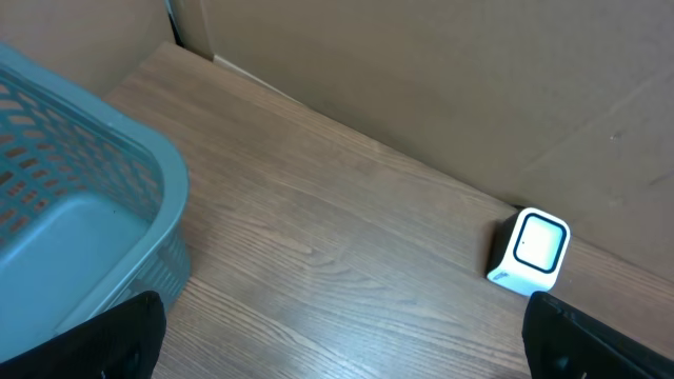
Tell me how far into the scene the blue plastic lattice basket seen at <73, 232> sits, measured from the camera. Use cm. The blue plastic lattice basket seen at <73, 232> sits about 50.5 centimetres away.
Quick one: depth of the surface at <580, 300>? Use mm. The camera is 598 millimetres from the surface at <580, 300>.
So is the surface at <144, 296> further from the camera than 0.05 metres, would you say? Yes.
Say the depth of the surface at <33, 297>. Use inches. Depth: 18.1 inches.
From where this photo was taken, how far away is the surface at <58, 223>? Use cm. It's 50.6 centimetres away.
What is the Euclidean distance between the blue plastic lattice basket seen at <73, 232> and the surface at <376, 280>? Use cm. roughly 46.6 centimetres
